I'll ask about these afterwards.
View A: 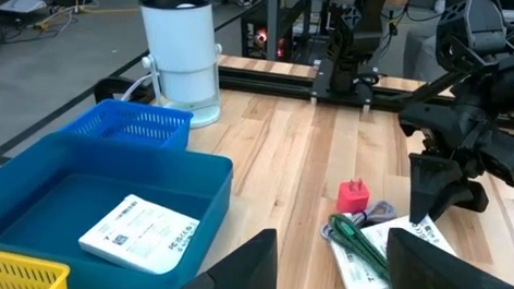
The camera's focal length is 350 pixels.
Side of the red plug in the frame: right.
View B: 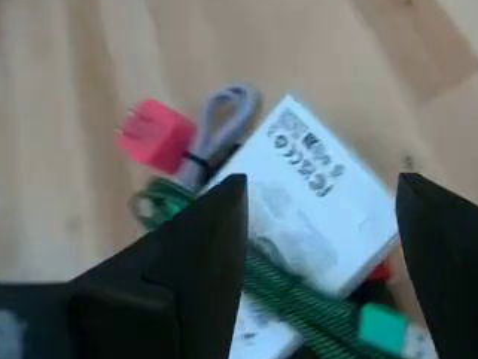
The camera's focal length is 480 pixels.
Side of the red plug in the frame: left.
